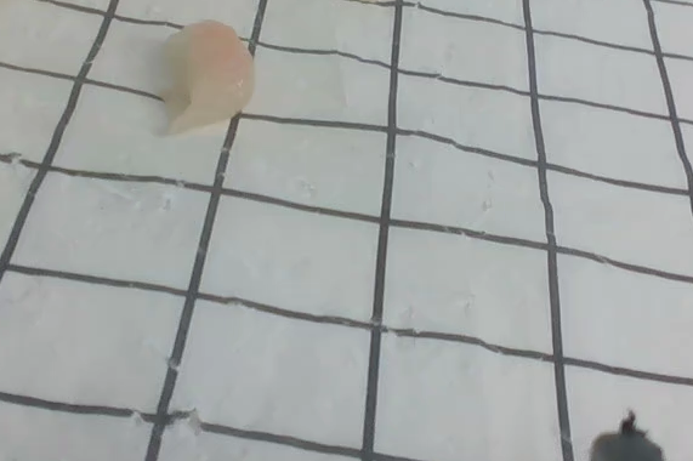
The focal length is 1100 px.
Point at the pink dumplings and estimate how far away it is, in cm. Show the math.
Position in the image: (206, 75)
Endpoints: (164, 82), (254, 67)
Span in the image = √((254 - 164)² + (82 - 67)²) = 91 px
Actual span ≈ 2.9 cm
Depth = focal length · actual span / span in the image = 1100 · 2.9 / 91 = 35.1 cm
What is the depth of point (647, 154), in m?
0.356
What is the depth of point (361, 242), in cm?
30.7
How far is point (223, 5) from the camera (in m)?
0.385
